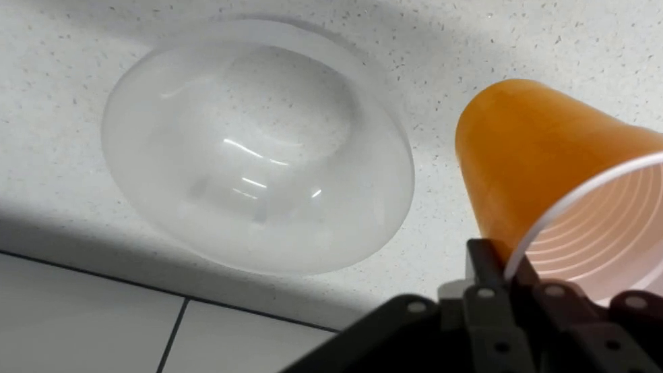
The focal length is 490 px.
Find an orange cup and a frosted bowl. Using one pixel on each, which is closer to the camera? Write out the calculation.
Orange cup: at (534, 157), depth ≈ 16.5 cm
Frosted bowl: at (258, 157), depth ≈ 41.3 cm
Comparison: 16.5 < 41.3
Answer: orange cup
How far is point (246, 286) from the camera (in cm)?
56.1
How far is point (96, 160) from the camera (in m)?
0.436
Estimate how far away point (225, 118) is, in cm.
39.0
